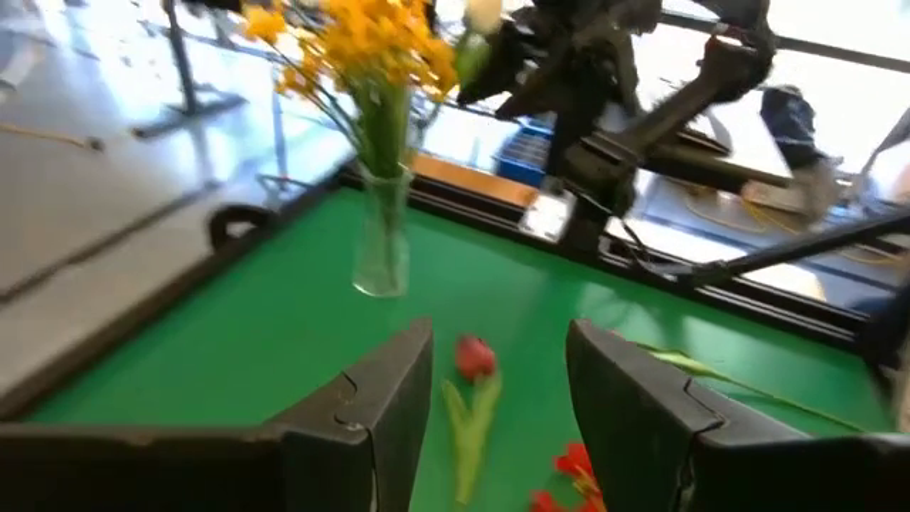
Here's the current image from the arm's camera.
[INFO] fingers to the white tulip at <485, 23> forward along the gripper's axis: 11 inches
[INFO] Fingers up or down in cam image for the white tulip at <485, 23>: up
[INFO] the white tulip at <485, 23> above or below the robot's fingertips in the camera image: above
